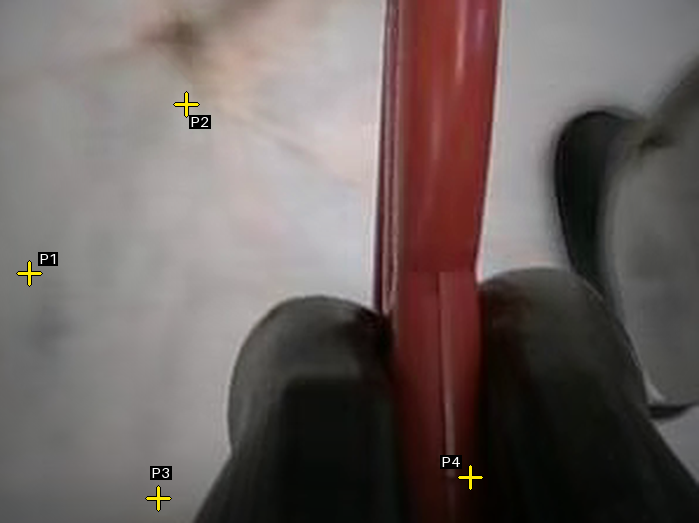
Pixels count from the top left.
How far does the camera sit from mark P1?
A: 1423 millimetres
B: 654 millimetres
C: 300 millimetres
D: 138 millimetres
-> B
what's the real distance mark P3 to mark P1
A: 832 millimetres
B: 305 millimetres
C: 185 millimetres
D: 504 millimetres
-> C
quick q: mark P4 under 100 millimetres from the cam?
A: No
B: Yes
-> B
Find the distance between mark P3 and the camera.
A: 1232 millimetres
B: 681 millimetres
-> B
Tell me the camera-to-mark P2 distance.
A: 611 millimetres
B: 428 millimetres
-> A
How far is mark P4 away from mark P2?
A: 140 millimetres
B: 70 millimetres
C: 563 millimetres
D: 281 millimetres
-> C
